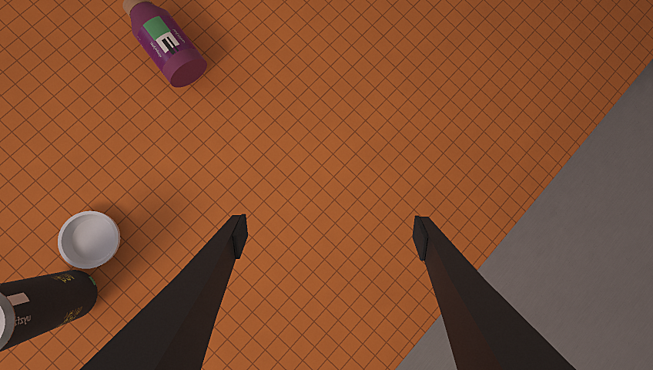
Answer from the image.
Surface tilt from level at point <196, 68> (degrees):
90°
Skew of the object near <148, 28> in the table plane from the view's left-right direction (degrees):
52°
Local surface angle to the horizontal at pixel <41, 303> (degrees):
90°
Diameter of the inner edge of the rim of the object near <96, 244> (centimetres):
5.5cm
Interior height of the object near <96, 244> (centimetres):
1.2cm
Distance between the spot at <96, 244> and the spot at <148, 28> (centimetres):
24.5cm
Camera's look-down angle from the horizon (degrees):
81°
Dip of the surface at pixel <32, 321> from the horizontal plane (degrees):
90°
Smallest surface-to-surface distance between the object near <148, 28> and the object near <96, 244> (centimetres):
16.1cm
